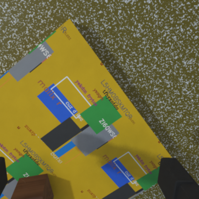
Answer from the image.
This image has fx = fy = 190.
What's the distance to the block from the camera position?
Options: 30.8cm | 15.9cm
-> 15.9cm
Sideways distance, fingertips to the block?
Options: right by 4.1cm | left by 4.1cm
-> left by 4.1cm
